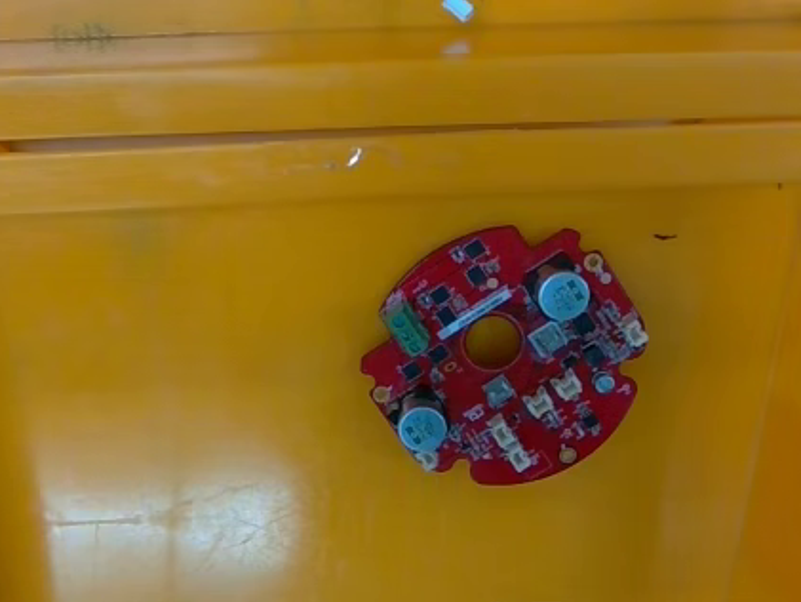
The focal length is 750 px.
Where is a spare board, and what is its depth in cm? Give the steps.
Location: (505, 355)
Edge pixels: (393, 432), (618, 282)
Size in pixels = √((618 − 393)² + (432 − 282)²) = 270 px
Real size ≈ 9.0 cm
Depth = focal length × real size / size in pixels = 750 × 9.0 / 270 = 25.0 cm
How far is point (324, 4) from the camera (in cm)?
22.4
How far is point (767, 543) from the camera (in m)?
0.283
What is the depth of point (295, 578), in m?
0.297
